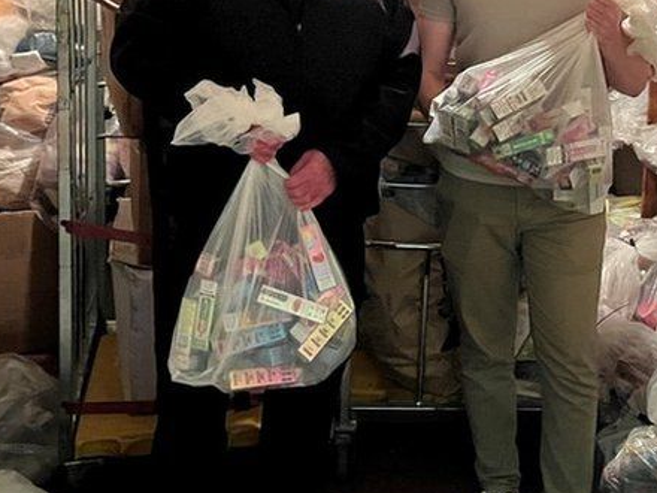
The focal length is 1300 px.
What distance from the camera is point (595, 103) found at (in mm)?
2514

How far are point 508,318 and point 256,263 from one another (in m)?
0.69

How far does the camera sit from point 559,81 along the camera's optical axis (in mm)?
2461

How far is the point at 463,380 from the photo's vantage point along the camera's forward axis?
2.76 m

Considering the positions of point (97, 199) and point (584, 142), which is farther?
point (97, 199)

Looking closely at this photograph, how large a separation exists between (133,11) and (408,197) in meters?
0.90

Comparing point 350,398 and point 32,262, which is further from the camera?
point 32,262

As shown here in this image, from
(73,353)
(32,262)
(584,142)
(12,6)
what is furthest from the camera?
(12,6)

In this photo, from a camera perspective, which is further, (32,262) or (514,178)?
(32,262)

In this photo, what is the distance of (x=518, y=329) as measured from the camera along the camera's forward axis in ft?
9.89

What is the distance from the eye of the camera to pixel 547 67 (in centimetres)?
245

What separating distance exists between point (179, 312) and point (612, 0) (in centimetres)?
100

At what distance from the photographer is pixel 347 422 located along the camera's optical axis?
120 inches

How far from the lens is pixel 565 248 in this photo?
102 inches

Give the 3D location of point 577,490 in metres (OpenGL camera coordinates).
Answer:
(0.51, -0.50, -2.66)

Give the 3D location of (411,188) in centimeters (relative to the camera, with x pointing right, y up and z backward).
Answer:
(19, 13, -297)

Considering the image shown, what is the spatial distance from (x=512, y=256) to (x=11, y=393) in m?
1.26

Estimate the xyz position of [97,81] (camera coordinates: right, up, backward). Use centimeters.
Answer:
(-54, 39, -310)

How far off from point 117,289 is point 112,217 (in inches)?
23.3

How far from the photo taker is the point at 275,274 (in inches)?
89.3

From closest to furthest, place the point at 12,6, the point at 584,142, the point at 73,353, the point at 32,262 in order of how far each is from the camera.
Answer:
the point at 584,142
the point at 73,353
the point at 32,262
the point at 12,6

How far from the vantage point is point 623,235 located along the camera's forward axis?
12.2ft

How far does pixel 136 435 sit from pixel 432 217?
0.82m
